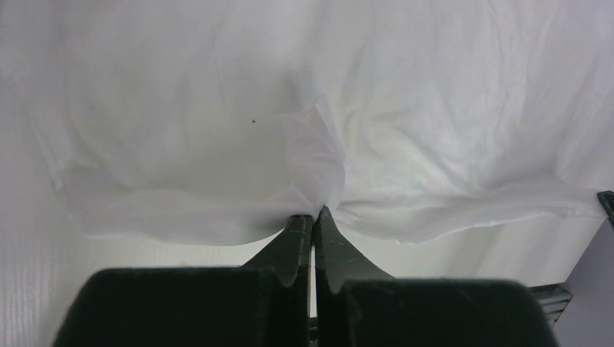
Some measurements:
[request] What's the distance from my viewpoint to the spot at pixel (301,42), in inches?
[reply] That's 9.8 inches.
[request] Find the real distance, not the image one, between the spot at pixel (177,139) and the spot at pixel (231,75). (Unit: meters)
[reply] 0.065 meters or so.
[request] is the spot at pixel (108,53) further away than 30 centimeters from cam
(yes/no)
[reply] No
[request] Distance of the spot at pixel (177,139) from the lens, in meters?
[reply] Depth: 0.243 meters.
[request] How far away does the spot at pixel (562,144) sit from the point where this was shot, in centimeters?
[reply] The spot at pixel (562,144) sits about 44.4 centimeters away.
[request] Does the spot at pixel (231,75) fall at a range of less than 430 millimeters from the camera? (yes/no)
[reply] Yes
